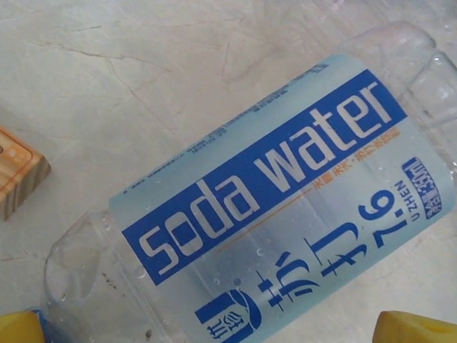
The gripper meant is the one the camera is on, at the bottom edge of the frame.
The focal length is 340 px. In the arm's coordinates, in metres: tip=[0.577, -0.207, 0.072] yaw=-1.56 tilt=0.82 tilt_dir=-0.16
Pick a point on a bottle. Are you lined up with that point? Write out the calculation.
Bottle: at (170, 280)
Going straight down, the gripper lands at: (207, 331)
Gap right in the image: about -0.012 m
Gap up in the image: about 0.012 m
Image right, in the arm's axes = (cos(yaw), sin(yaw)) = (cos(-1.56), sin(-1.56)) = (0.011, -1.000)
Image up, in the arm's axes = (-sin(yaw), cos(yaw)) = (1.000, 0.011)
Move = gap right * image right + gap up * image up = -0.012 * (0.011, -1.000) + 0.012 * (1.000, 0.011) = (0.012, 0.012) m
New position = tip + move = (0.577, -0.207) + (0.012, 0.012) = (0.589, -0.195) m
Length of the move = sqrt(0.012^2 + 0.012^2) = 0.017 m
Lined up (within 0.02 m)? 0.017 < 0.02, so yes
